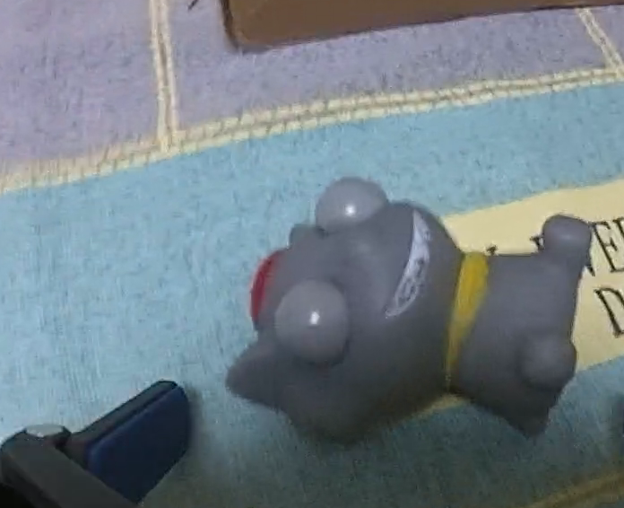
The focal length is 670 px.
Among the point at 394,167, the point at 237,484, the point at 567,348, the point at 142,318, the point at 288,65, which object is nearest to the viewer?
the point at 567,348

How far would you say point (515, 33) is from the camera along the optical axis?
21.7cm

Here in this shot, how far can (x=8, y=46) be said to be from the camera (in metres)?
0.222

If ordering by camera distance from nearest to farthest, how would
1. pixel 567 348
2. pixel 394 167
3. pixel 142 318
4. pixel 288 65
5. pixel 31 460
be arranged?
pixel 31 460
pixel 567 348
pixel 142 318
pixel 394 167
pixel 288 65

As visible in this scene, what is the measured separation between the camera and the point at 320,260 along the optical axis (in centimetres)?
13.5

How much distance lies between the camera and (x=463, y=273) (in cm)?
13.1

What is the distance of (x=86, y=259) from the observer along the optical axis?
0.586 ft

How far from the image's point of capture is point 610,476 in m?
0.145

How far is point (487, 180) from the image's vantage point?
188 millimetres

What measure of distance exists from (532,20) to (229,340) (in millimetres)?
155

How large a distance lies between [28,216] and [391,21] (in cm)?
13.3

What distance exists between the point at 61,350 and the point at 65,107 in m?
0.084

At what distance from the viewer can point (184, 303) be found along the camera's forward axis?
0.172m

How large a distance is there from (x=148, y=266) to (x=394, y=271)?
0.078 m

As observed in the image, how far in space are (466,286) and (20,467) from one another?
88 millimetres

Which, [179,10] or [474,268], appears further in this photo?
[179,10]

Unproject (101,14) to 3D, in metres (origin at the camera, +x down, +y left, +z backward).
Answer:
(-0.086, 0.080, -0.228)

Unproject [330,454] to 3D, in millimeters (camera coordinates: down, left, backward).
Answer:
(47, -3, -152)

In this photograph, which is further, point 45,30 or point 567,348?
point 45,30

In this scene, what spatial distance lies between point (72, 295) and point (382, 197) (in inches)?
3.52

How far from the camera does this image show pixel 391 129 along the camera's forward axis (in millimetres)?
198

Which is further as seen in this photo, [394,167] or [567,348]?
[394,167]

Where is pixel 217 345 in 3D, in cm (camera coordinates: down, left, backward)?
(2.3, 2.4, -16.7)
